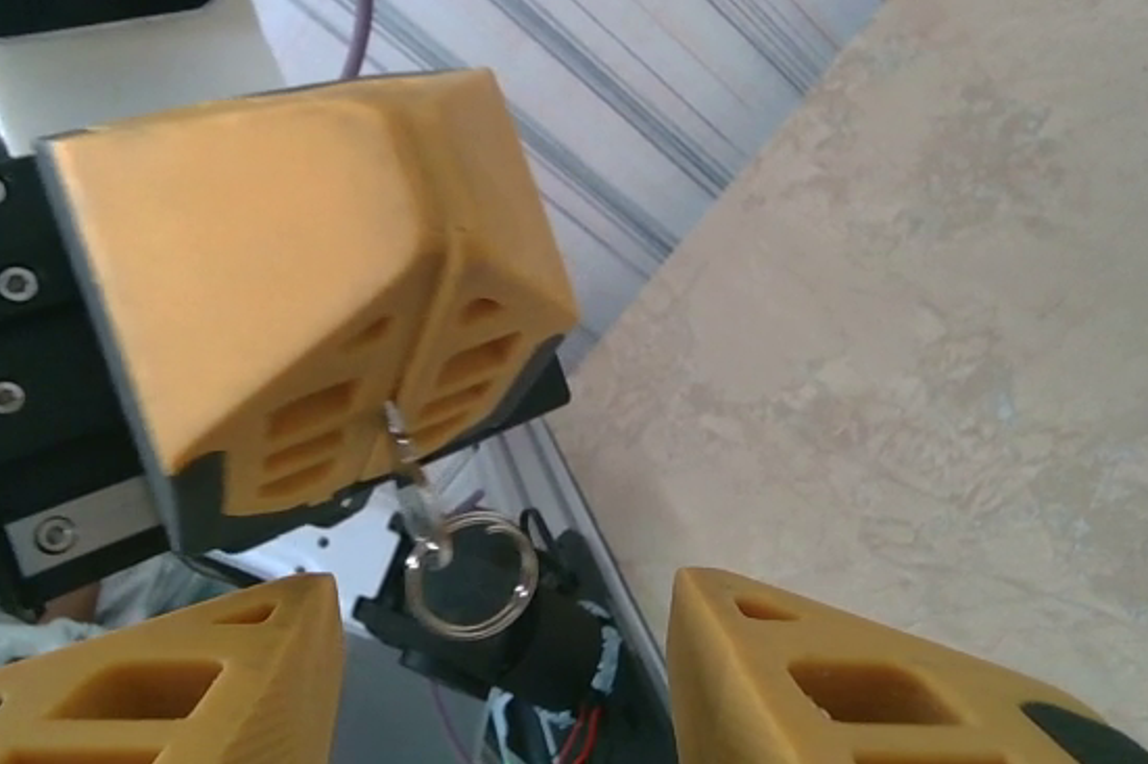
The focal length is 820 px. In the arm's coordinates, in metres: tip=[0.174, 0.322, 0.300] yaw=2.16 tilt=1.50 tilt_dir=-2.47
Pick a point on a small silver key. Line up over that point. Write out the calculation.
Small silver key: at (405, 454)
Where the gripper would land: (506, 608)
Offset right in the picture ≈ -0.002 m
Offset up in the picture ≈ 0.017 m
Picture right, in the arm's axes = (cos(yaw), sin(yaw)) = (cos(2.16), sin(2.16)) = (-0.556, 0.831)
Picture up, in the arm's axes = (-sin(yaw), cos(yaw)) = (-0.831, -0.556)
Move = offset right × picture right + offset up × picture up = -0.002 × (-0.556, 0.831) + 0.017 × (-0.831, -0.556) = (-0.013, -0.011) m
Goal = tip + move = (0.174, 0.322) + (-0.013, -0.011) = (0.161, 0.311) m
Distance to move = √((-0.013)² + (-0.011)²) = 0.017 m
Already lined up (within 0.02 m)? 0.017 < 0.02, so yes
